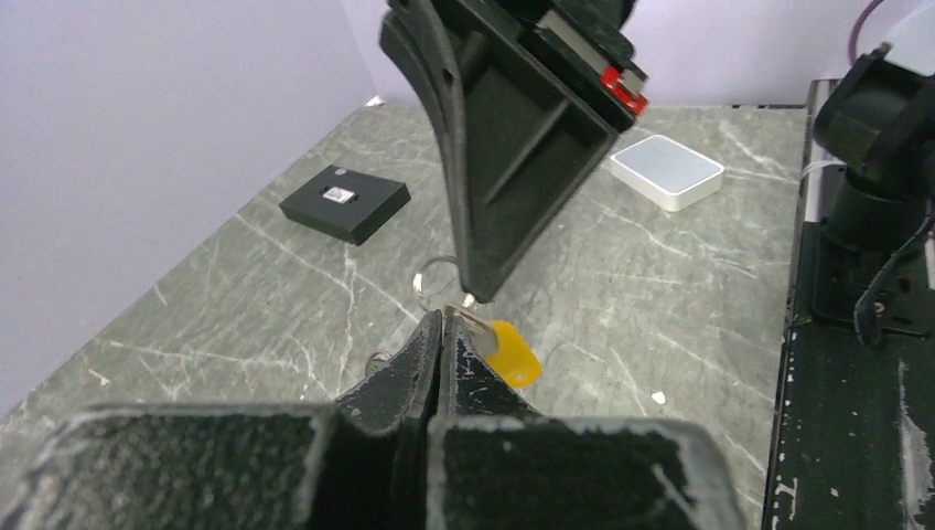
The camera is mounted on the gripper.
[request] Let's figure out how wide the white box is.
[reply] 112 mm
[request] Tell me the distance from the camera to the white box.
[reply] 504 mm
